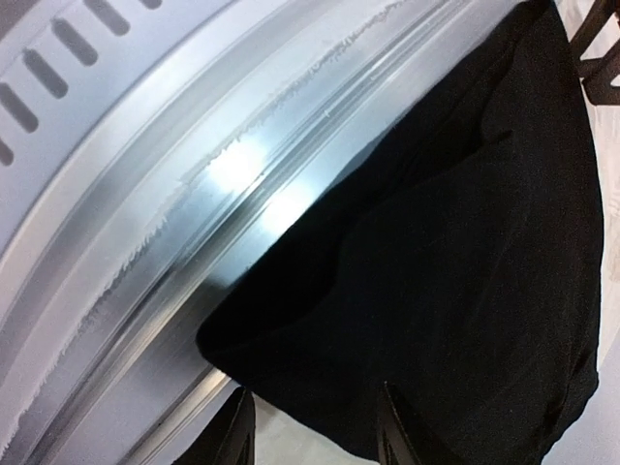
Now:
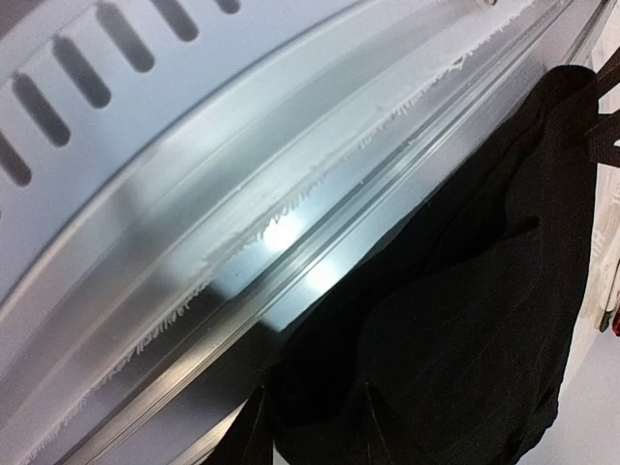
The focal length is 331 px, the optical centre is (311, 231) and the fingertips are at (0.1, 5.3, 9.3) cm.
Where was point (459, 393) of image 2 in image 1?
[475, 342]
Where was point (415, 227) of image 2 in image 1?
[385, 151]
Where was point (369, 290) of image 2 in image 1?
[344, 213]
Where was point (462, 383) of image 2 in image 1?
[472, 328]
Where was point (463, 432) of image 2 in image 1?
[491, 393]
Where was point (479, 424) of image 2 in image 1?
[508, 385]
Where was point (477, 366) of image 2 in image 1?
[486, 311]
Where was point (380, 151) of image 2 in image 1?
[338, 78]
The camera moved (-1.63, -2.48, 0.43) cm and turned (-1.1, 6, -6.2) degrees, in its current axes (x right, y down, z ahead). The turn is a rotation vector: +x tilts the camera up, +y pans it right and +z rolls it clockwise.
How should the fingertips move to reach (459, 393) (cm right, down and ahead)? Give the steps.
In image 1: (475, 342)
Lens distortion: too large to triangulate
Depth ≈ 14.8 cm
Right of the camera ≈ 7.8 cm
Down from the camera ≈ 8.6 cm
From the fingertips = (right, down, depth) - fingertips = (7.8, 8.6, 14.8) - (0.1, 5.3, 9.3) = (7.7, 3.3, 5.5) cm
Between the fingers? no
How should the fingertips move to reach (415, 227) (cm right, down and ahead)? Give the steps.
In image 1: (385, 151)
Lens distortion: small
With the camera's turn undone = (385, 151) rotated by (1.1, -6, 6.2) degrees = (358, 152)
Disparity in y = 152 - 227 = -75 px
Pixels from centre = 152 - 231 = -79 px
Depth = (focal length × move down - pixels from centre × move ahead) / disparity = (331 × (-2.48) - (-79) × 0.43) / (-75) = (-820.88 - (-33.97)) / (-75) = -786.91 / (-75) = 10.5 cm
Right of the camera = (x - centre x) × depth / focal length = (415 - 311) × 10.5 / 331 = 3.3 cm
Down from the camera = (y - centre y) × depth / focal length = (227 - 231) × 10.5 / 331 = -0.1 cm
From the fingertips = (right, down, depth) - fingertips = (3.3, -0.1, 10.5) - (0.1, 5.3, 9.3) = (3.2, -5.4, 1.2) cm
Between the fingers? no
